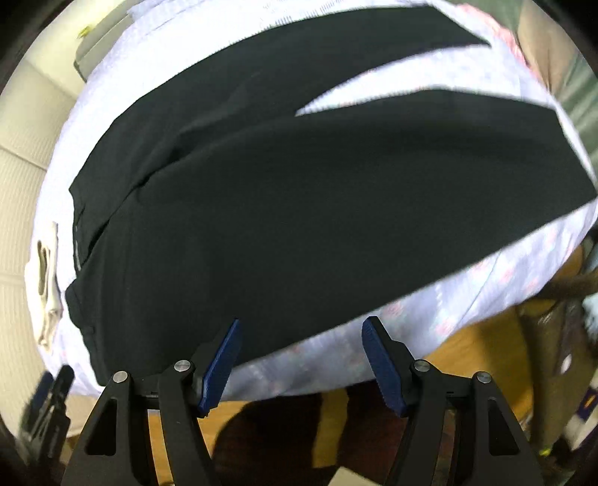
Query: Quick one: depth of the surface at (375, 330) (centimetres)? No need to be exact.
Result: approximately 9 cm
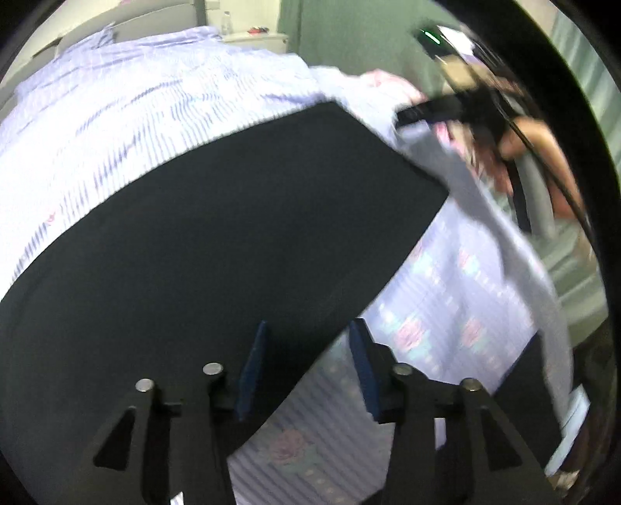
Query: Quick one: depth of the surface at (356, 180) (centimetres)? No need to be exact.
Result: approximately 18 cm
